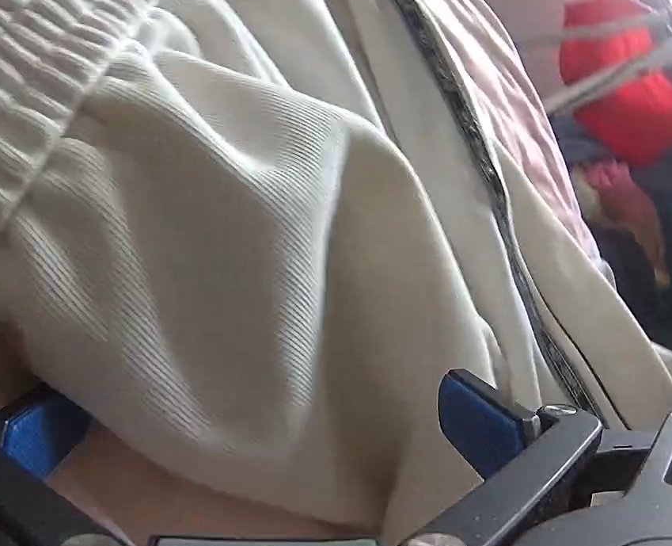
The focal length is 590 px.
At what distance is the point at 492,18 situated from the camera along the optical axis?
565mm

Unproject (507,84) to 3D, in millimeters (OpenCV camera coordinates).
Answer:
(178, -187, 559)

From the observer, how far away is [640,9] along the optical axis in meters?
1.094

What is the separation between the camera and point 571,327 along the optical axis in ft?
1.229

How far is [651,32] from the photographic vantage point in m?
1.037

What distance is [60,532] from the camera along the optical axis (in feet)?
0.206

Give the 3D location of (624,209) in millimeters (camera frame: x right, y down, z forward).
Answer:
(743, -150, 1375)

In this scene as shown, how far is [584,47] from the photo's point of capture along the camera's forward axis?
116.7 centimetres

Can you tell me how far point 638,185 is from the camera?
1.489 metres

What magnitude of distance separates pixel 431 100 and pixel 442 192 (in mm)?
45

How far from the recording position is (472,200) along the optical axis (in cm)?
27.6

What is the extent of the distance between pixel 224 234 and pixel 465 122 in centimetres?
18.0

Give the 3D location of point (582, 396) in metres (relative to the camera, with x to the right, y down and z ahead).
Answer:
(0.164, 0.082, 0.361)

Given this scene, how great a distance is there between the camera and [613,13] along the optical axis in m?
1.139

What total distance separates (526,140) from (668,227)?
1256 mm
